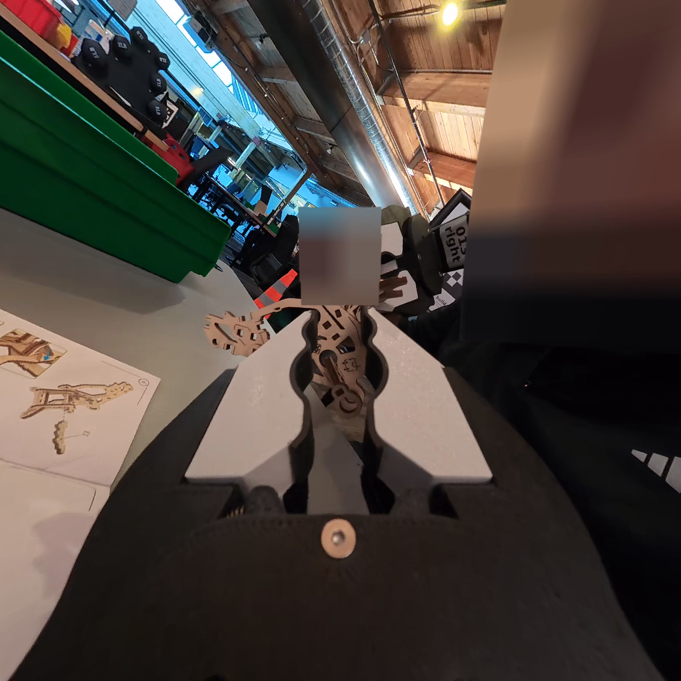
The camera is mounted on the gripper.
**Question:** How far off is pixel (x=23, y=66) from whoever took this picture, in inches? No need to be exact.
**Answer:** 12 in

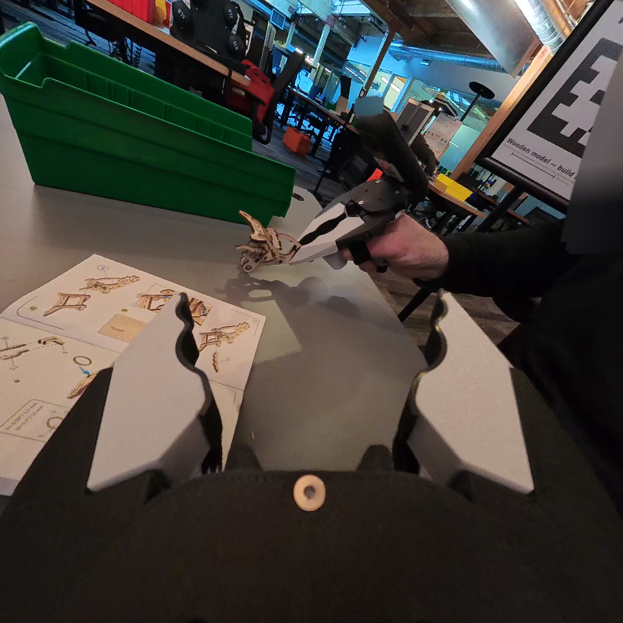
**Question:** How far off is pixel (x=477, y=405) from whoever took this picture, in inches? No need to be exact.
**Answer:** 3 in

